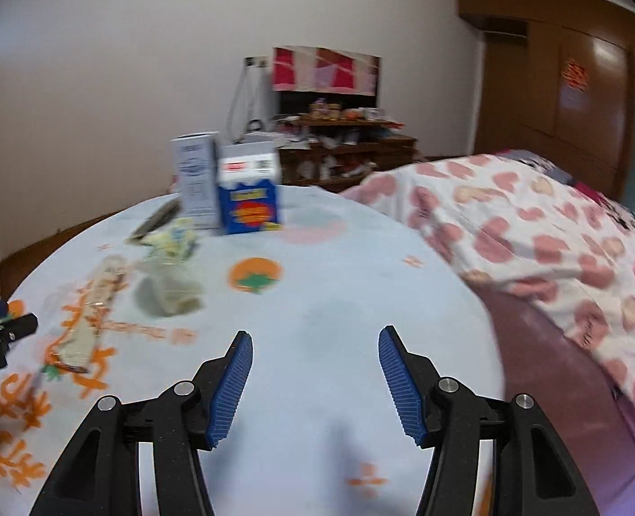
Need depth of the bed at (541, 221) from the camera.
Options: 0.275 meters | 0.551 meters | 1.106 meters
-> 0.551 meters
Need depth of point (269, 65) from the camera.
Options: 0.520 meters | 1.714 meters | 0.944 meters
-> 1.714 meters
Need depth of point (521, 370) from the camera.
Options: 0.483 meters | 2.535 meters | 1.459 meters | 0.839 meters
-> 0.483 meters
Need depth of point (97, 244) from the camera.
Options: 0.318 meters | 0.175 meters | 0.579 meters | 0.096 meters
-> 0.318 meters
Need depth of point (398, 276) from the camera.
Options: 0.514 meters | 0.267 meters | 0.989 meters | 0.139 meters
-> 0.267 meters
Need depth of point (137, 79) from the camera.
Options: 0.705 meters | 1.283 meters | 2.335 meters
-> 1.283 meters
